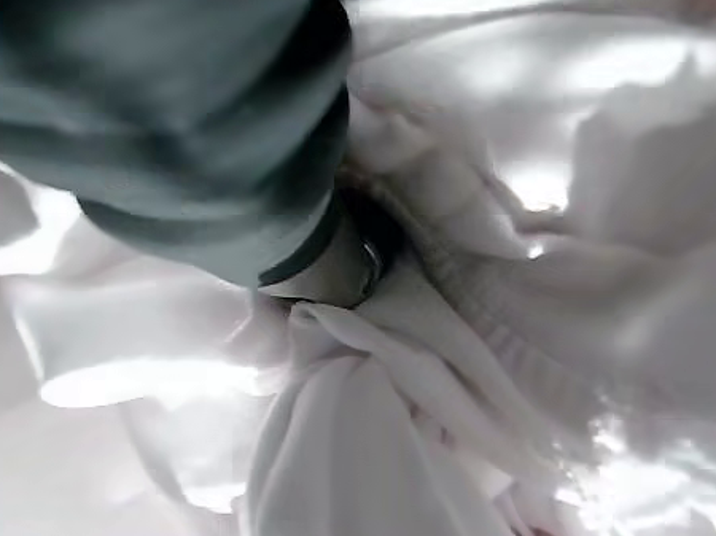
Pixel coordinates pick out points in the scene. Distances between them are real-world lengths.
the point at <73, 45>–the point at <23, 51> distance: 0.2 in
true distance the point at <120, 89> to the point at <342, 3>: 1.3 in
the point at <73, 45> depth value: 2.0 in
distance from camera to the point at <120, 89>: 2.2 in
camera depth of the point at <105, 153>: 2.5 in
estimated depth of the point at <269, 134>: 2.7 in
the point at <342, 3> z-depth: 2.8 in
